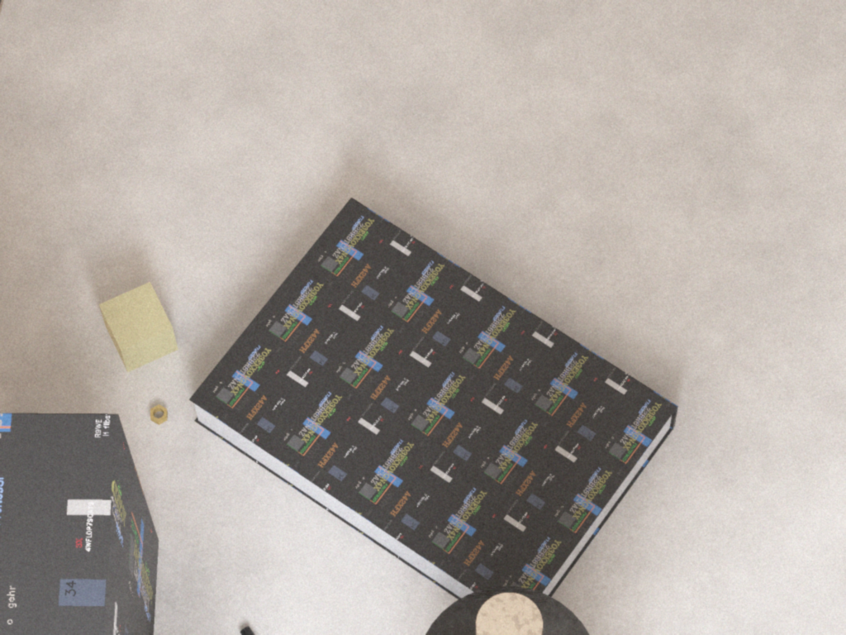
How far away from the viewer does the cube seen at (x=139, y=327) sit?
1.60 m
Work out how far the book seen at (x=433, y=411) is from the camera's viewpoint.
1.58 m
In this picture, how far from the camera is the nut seen at (x=159, y=409)?
1.61 m
